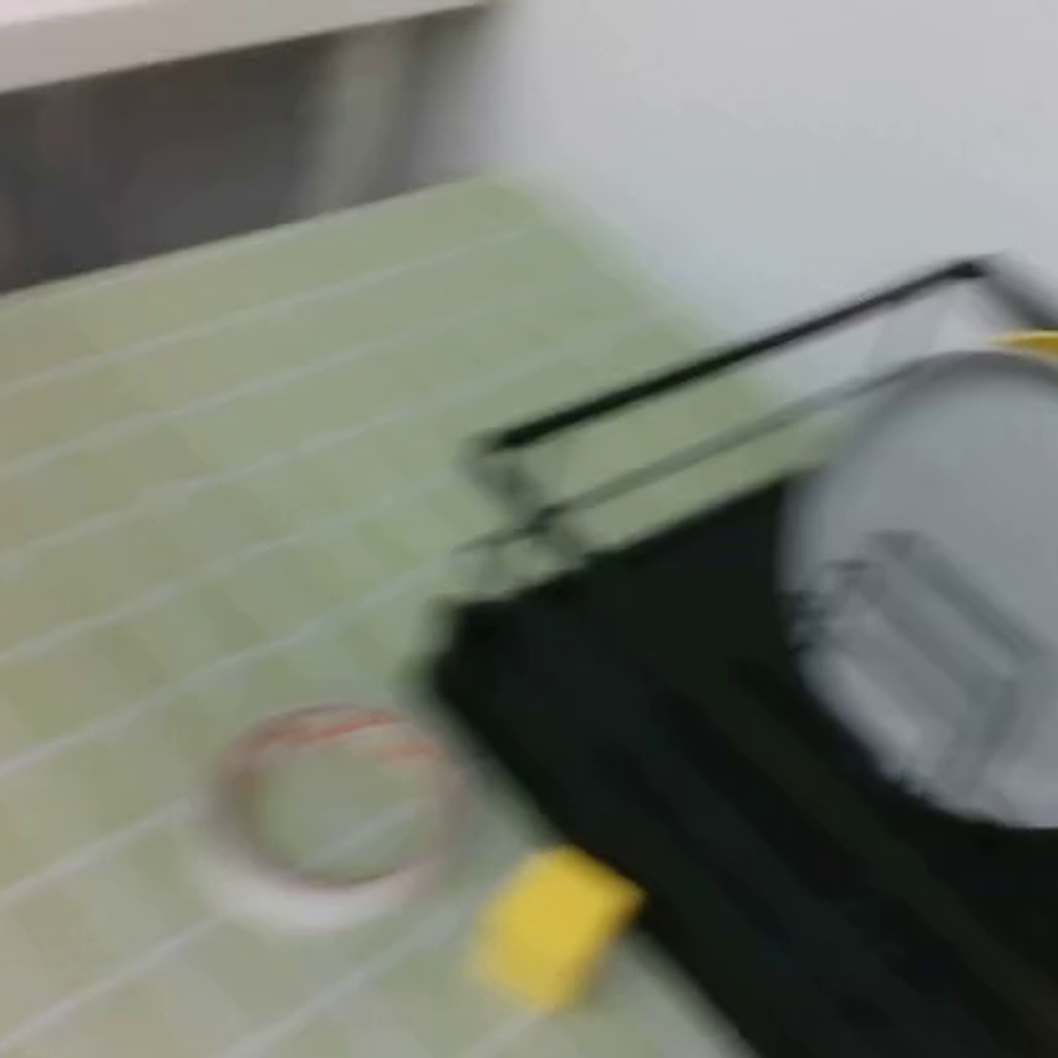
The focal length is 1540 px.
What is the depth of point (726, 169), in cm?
85.5
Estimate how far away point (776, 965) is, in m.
0.539
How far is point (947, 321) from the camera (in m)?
0.783
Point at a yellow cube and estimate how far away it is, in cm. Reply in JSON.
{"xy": [565, 904], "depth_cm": 52.3}
